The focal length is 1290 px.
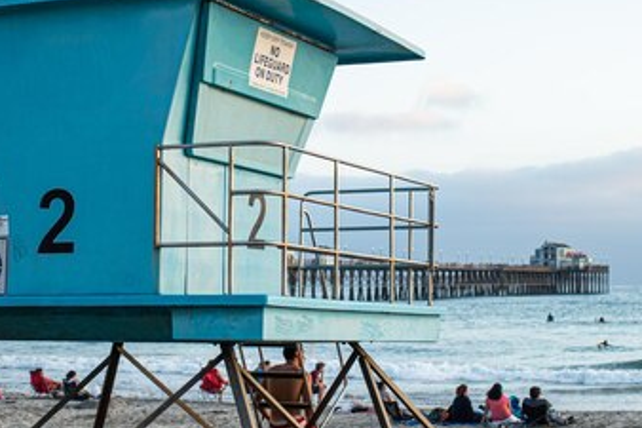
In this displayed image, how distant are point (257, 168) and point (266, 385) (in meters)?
2.39

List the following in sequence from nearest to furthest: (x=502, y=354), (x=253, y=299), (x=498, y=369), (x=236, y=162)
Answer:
(x=253, y=299) < (x=236, y=162) < (x=498, y=369) < (x=502, y=354)

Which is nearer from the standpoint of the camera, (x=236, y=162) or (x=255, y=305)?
(x=255, y=305)

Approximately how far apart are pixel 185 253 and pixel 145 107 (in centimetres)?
112

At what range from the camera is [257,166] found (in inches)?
410

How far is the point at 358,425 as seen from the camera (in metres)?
21.9

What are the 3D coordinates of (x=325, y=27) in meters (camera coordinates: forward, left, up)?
(10.36, -0.04, 1.49)

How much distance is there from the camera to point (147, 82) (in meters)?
9.21

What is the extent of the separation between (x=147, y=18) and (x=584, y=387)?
1193 inches

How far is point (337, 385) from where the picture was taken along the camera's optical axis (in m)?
11.4

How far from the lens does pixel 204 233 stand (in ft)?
32.0

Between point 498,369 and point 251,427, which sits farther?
point 498,369

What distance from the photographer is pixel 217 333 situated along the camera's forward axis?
8.63 metres

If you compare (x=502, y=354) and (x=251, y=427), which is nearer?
(x=251, y=427)

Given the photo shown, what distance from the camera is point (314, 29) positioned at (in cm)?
1044

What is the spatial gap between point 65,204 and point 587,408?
22605 millimetres

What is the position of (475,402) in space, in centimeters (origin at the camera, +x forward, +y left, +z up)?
(3068, -368, -448)

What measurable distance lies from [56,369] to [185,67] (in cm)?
3341

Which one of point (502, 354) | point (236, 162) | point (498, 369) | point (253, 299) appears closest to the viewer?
point (253, 299)

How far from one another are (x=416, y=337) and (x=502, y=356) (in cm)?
4082

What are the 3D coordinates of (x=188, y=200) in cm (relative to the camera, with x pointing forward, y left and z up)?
(955, 98, 10)

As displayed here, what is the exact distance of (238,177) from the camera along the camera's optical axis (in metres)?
10.3

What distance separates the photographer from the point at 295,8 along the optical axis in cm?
968
